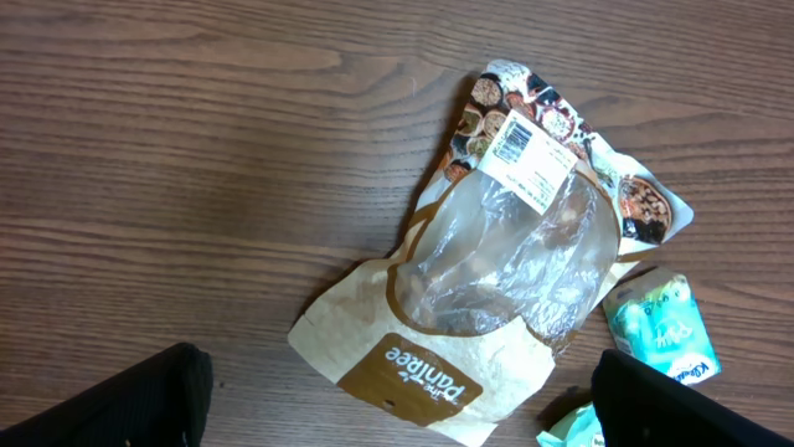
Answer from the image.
Query: What width must the gripper clear to close on the white sticker located at (527, 162)?
Result: 4.3 cm
Query: If I'm looking through this camera, how far away is the bag located at (437, 333)?
Result: 22.1 cm
